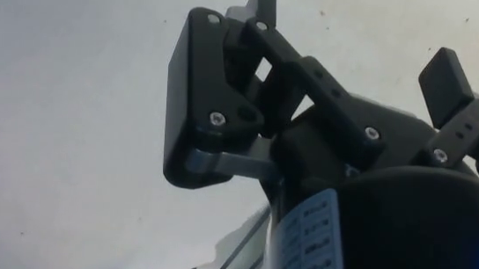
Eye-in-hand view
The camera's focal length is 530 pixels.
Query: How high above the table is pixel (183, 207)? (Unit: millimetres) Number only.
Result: 0
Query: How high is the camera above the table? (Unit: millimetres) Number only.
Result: 385
